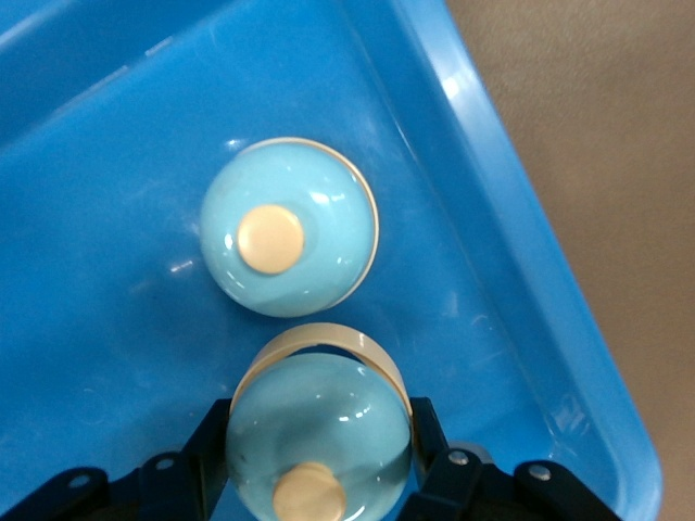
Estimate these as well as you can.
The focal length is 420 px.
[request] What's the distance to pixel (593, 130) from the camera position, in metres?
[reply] 0.153 m.
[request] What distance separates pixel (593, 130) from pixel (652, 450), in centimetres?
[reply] 11.2 cm.
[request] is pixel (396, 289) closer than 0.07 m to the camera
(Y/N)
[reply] N.
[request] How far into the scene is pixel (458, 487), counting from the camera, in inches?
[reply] 3.9 in.
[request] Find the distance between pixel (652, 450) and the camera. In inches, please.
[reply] 5.4 in.
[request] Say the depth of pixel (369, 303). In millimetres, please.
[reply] 166 mm.
